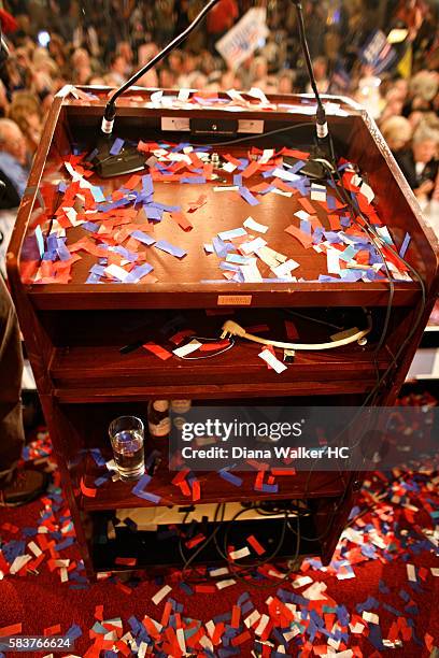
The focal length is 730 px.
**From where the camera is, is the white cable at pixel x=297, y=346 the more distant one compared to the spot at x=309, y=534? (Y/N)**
N

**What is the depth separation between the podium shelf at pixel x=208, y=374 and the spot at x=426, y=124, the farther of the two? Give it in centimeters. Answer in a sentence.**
The depth of the spot at x=426, y=124 minus the depth of the podium shelf at pixel x=208, y=374 comes out to 42 cm.

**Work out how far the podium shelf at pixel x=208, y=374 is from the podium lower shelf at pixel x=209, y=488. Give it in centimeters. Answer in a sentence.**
The distance separating the podium shelf at pixel x=208, y=374 and the podium lower shelf at pixel x=209, y=488 is roughly 33 cm.

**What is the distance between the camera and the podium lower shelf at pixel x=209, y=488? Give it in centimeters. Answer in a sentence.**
The distance between the lens and the podium lower shelf at pixel x=209, y=488 is 148 cm.

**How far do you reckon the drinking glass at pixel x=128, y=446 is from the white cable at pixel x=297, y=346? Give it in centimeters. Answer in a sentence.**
The actual distance between the drinking glass at pixel x=128, y=446 and the white cable at pixel x=297, y=346 is close to 43 cm.

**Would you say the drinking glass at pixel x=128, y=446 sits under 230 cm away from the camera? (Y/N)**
Y

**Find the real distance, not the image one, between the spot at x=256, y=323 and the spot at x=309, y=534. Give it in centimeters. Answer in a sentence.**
A straight line from the spot at x=256, y=323 to the spot at x=309, y=534 would be 65 cm long.

